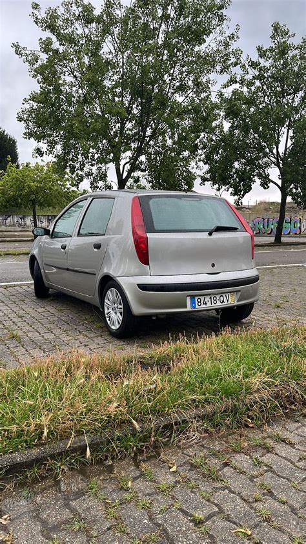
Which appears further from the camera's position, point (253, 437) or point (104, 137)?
point (104, 137)

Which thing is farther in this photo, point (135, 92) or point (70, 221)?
point (135, 92)

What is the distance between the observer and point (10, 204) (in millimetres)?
33562

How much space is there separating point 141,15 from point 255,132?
25.7 ft

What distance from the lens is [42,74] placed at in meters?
18.8

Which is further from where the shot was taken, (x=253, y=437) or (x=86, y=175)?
(x=86, y=175)

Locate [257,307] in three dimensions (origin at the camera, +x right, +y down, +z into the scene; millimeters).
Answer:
(1551, 530, 6570)

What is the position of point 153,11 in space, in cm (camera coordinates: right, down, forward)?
(4, -1162, 1988)

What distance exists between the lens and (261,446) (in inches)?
103

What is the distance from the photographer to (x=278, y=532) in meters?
1.91

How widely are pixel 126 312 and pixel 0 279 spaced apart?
5.21 metres

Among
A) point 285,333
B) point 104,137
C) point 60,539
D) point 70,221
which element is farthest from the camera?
point 104,137

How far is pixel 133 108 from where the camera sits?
20453mm

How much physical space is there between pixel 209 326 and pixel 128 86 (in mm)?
16113

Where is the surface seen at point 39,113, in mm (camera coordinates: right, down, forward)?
(-4866, -6768, 18984)

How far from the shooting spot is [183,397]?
2.89 meters

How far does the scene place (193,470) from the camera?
2352mm

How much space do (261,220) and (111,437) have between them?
1712 inches

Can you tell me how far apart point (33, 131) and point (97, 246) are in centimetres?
1681

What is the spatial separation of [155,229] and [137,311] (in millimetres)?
826

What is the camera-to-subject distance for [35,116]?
762 inches

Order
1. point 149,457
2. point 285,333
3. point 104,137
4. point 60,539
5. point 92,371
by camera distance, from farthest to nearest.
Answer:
point 104,137, point 285,333, point 92,371, point 149,457, point 60,539

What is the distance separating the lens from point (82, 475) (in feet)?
7.50
